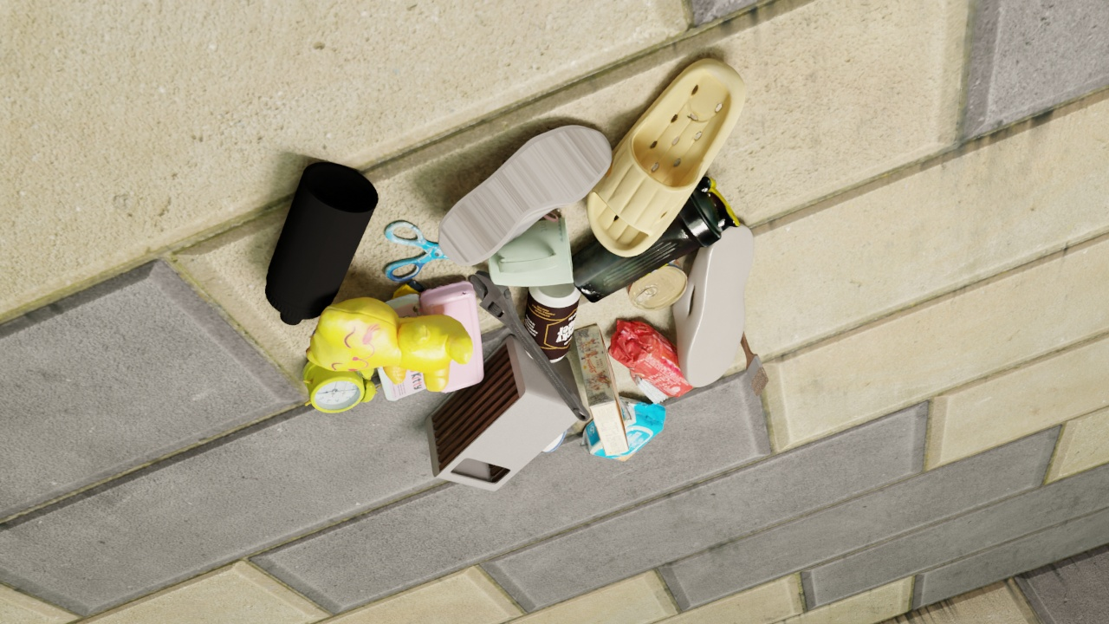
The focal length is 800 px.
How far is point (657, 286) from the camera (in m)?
1.112
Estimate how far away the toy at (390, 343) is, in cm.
100.3
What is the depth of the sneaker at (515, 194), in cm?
95.6
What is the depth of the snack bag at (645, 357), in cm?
123.9
